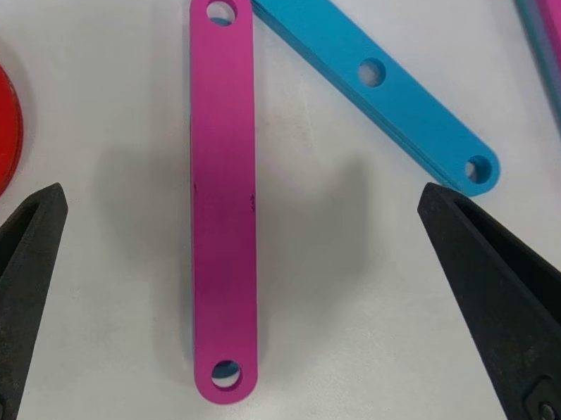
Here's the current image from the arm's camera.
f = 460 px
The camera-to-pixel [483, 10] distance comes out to 7in.
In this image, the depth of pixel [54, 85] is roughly 5in.
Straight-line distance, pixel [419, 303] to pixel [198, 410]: 3in.
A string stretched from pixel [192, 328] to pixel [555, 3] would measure 7in.
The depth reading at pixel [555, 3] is 7in.
